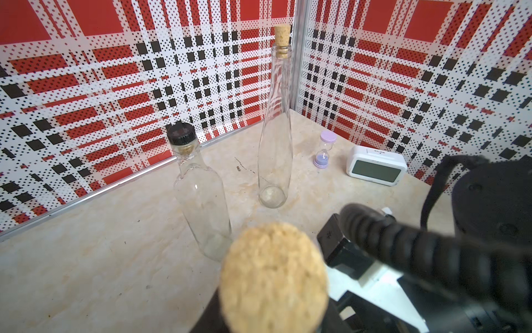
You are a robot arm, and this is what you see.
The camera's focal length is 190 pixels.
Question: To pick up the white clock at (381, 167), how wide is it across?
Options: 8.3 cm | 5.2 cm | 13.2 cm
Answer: 8.3 cm

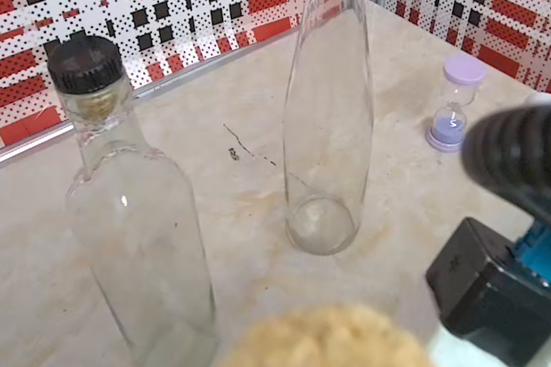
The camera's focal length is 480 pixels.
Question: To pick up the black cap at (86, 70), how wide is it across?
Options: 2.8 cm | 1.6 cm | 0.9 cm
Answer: 2.8 cm

